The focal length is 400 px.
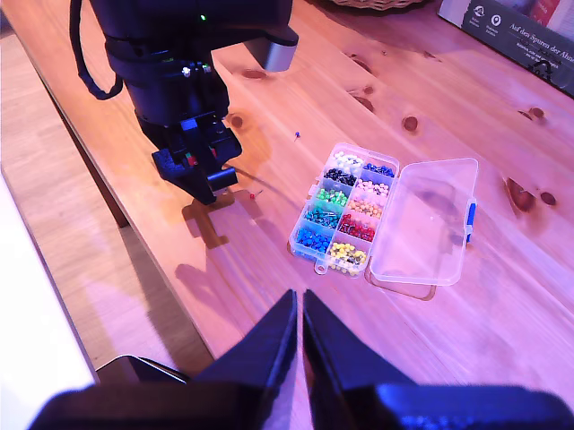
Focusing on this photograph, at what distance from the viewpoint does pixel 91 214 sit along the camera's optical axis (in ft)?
4.26

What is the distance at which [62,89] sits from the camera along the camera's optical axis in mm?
444

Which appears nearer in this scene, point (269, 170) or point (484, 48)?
point (269, 170)

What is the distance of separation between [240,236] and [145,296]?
3.000ft

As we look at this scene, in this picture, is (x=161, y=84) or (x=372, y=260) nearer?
(x=161, y=84)

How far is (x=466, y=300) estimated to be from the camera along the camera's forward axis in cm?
31.6

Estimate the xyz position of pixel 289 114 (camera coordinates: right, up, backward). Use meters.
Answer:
(-0.004, 0.111, -0.436)

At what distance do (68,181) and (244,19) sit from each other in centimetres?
137.0

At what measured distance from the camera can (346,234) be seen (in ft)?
1.10

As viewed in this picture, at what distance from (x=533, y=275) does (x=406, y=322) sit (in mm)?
119

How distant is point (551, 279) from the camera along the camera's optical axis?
13.04 inches

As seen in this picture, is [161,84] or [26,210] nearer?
[161,84]

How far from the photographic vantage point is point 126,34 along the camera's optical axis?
0.739 ft

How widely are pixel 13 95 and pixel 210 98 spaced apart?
175.4 cm

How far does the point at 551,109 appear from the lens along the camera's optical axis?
459 millimetres

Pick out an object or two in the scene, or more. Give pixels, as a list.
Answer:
- clear compartment box (345,210)

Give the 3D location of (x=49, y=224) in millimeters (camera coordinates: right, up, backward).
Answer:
(-760, -22, -1275)

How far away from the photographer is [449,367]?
28.6 cm
